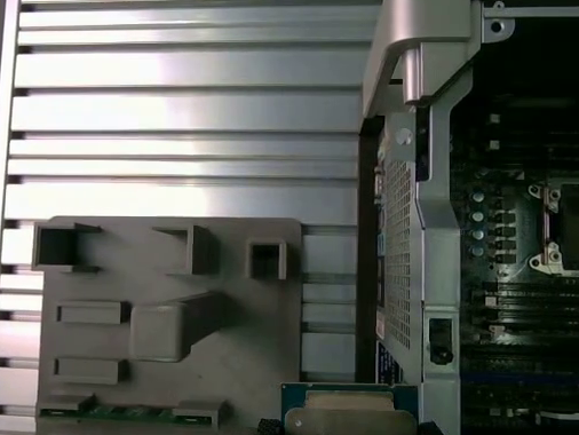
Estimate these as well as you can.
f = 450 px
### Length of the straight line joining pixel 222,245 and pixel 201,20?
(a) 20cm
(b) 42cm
a

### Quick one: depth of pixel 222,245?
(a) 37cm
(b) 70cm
a

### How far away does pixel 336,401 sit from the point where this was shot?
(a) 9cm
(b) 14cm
b

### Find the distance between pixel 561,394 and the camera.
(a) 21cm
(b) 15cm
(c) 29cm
c

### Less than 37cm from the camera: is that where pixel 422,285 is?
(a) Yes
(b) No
a

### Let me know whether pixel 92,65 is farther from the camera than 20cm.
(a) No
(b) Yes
b

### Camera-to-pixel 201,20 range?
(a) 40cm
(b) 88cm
a

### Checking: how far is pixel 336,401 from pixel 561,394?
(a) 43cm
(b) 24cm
b

